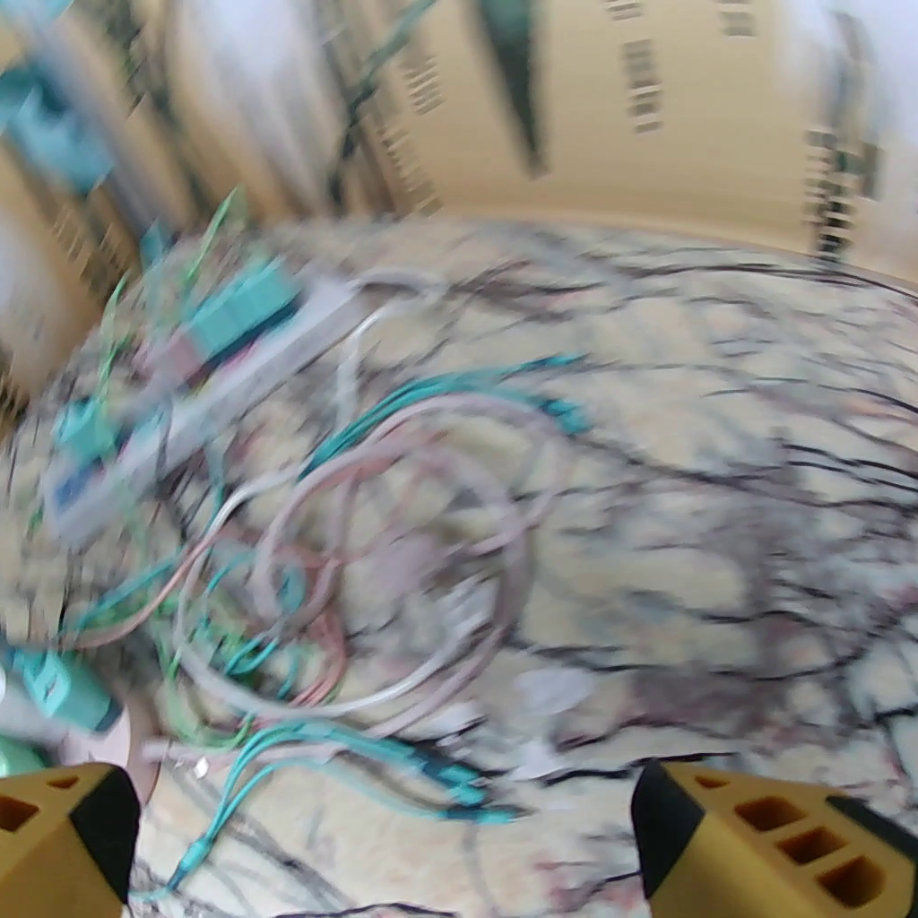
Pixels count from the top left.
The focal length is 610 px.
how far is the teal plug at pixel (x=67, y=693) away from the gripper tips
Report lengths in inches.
9.6 in.
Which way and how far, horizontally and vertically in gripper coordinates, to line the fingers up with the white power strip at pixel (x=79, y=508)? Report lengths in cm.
23.2 cm left and 12.8 cm down.
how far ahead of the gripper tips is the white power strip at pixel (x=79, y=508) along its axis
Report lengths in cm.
28.5 cm.
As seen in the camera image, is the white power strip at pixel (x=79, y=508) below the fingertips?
No.
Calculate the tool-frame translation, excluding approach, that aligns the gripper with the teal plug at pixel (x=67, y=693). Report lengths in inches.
6.5 in left and 5.3 in down.
